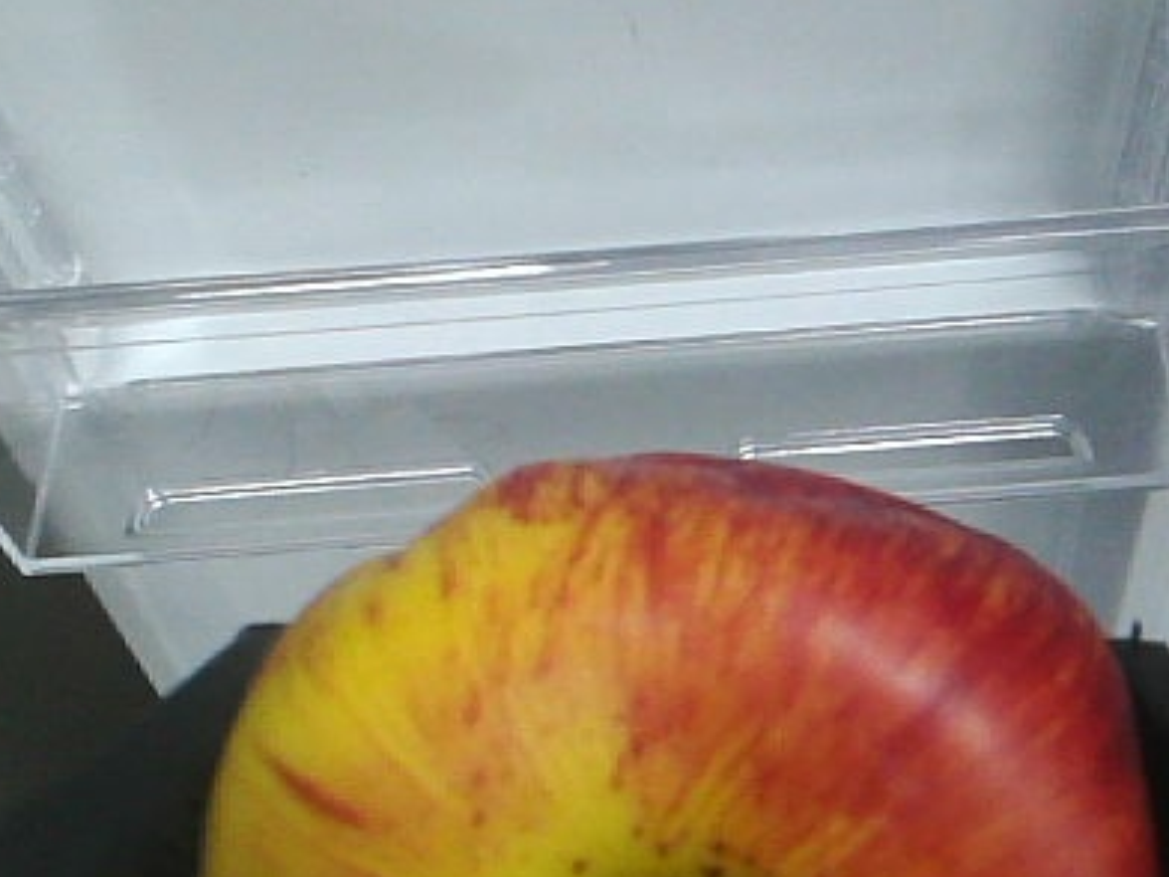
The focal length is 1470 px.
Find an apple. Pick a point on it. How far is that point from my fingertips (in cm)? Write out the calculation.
Where the fingertips would meet: at (718, 739), depth ≈ 12.0 cm
Apple: at (744, 714), depth ≈ 8.9 cm
Forward = object depth − fingertip depth = 8.9 − 12.0 = -3.1 cm
Right of the fingertips ≈ 0.1 cm
Down from the fingertips ≈ -0.9 cm
Total distance = √(forward² + right² + down²) = √((-3.1)² + 0.1² + (-0.9)²) = 3.2 cm
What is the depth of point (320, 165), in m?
0.342
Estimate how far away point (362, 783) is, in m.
0.086
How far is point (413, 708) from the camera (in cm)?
8.8
